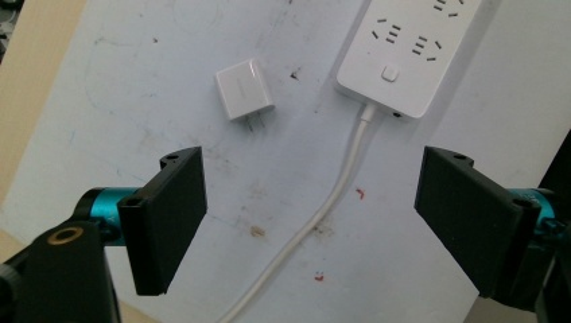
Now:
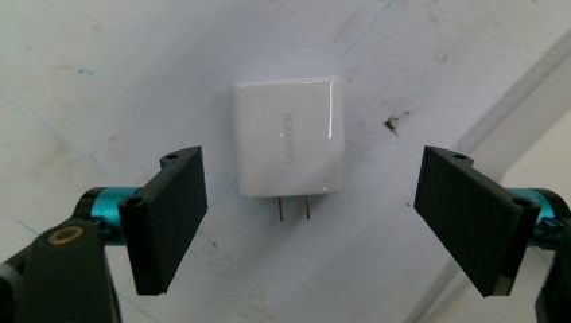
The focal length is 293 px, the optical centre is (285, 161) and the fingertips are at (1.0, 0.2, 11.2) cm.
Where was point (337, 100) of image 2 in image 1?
[255, 68]
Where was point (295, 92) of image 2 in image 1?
[238, 69]
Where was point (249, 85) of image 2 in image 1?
[220, 72]
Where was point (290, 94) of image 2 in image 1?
[236, 71]
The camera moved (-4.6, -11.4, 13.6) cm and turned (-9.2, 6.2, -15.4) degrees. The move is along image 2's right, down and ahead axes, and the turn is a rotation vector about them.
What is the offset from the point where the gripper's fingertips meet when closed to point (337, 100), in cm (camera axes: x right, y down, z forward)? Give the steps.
Match in image 1: (255, 68)
Lens distortion: small
With the camera's turn undone = (255, 68) rotated by (9.2, -6.2, 15.4) degrees = (254, 2)
Shift in y = 2 - 100 = -98 px
Pixels from centre = 2 - 161 = -159 px
Depth = (focal length · move down - pixels from centre · move ahead) / shift = (293 · (-11.4) - (-159) · 13.6) / (-98) = (-3340.2 - (-2162.4)) / (-98) = -1177.8 / (-98) = 12.0 cm
Right of the camera = (x - centre x) · depth / focal length = (337 - 285) · 12.0 / 293 = 2.1 cm
Down from the camera = (y - centre y) · depth / focal length = (100 - 161) · 12.0 / 293 = -2.5 cm
Offset = (right, down, depth) - fingertips = (2.1, -2.5, 12.0) - (1.0, 0.2, 11.2) = (1.1, -2.7, 0.8) cm
Between the fingers? no
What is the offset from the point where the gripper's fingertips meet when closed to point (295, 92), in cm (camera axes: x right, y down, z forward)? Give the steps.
Match in image 1: (238, 69)
Lens distortion: small
With the camera's turn undone = (238, 69) rotated by (9.2, -6.2, 15.4) degrees = (236, -3)
Shift in y = -3 - 92 = -95 px
Pixels from centre = -3 - 161 = -164 px
Depth = (focal length · move down - pixels from centre · move ahead) / shift = (293 · (-11.4) - (-164) · 13.6) / (-95) = (-3340.2 - (-2230.4)) / (-95) = -1109.8 / (-95) = 11.7 cm
Right of the camera = (x - centre x) · depth / focal length = (295 - 285) · 11.7 / 293 = 0.4 cm
Down from the camera = (y - centre y) · depth / focal length = (92 - 161) · 11.7 / 293 = -2.8 cm
Offset = (right, down, depth) - fingertips = (0.4, -2.8, 11.7) - (1.0, 0.2, 11.2) = (-0.6, -3.0, 0.5) cm
Between the fingers? no
